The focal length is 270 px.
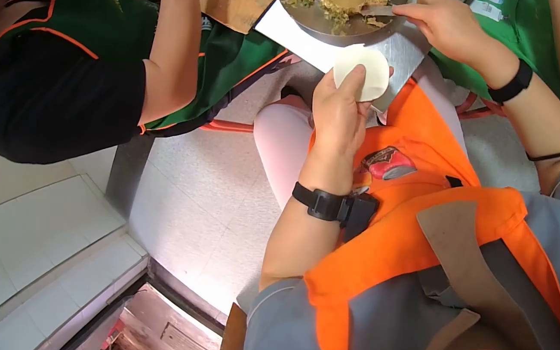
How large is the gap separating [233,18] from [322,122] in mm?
291

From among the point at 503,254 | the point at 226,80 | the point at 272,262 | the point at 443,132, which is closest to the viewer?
the point at 503,254

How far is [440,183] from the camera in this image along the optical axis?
1.274 feet

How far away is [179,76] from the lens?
341 millimetres

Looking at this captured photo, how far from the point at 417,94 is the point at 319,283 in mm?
436

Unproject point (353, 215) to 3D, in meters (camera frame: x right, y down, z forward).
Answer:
(0.093, 0.052, 0.327)

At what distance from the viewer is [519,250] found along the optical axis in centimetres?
14.9

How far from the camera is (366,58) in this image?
306 mm

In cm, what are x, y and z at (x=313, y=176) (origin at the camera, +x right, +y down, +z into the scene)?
(4.2, 0.2, 33.5)

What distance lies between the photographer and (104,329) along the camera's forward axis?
1.04 meters

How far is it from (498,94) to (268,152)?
1.609ft

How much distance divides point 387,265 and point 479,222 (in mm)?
101

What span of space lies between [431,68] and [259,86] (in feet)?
2.46

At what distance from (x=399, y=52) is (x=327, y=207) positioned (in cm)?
29.7

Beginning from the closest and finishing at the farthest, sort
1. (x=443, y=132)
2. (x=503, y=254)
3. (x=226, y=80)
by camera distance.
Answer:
1. (x=503, y=254)
2. (x=443, y=132)
3. (x=226, y=80)

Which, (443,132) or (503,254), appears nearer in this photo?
(503,254)

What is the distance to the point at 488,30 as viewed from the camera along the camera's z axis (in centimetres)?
34.8

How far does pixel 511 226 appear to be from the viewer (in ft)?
0.55

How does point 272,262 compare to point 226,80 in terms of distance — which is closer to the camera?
point 272,262

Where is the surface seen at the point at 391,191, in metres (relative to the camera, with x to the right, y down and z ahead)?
(0.178, 0.028, 0.398)

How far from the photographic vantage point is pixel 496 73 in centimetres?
22.6

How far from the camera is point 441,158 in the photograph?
1.442ft
